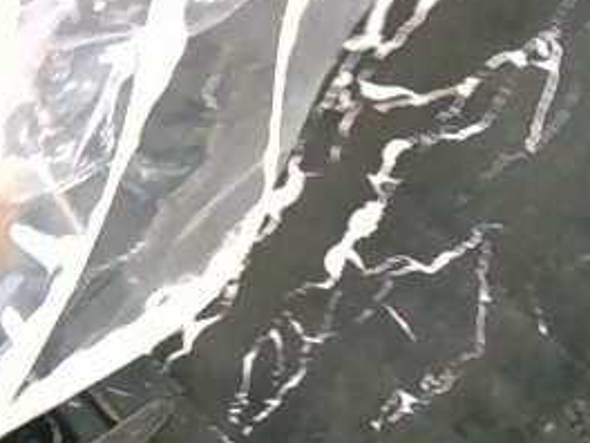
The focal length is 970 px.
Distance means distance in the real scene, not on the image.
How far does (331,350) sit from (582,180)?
100 mm

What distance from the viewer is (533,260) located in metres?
0.302

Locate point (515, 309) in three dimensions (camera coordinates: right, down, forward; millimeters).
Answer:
(70, 28, 301)

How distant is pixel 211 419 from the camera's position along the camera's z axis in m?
0.344

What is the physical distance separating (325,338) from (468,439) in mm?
61

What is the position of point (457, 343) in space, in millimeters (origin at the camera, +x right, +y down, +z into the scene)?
(53, 39, 307)

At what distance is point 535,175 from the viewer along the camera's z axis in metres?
0.308

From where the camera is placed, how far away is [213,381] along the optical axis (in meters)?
0.347

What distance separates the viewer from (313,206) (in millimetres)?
344

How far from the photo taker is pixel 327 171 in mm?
346

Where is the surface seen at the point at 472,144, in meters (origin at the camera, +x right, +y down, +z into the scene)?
(0.060, -0.025, 0.321)

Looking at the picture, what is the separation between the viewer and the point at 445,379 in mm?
306

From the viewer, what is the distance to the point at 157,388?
0.359 meters

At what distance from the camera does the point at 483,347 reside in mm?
303

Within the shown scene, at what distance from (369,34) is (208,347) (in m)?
0.126

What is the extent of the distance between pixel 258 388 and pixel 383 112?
0.105 m

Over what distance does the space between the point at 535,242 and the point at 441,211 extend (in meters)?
0.034

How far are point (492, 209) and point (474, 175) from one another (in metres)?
0.014
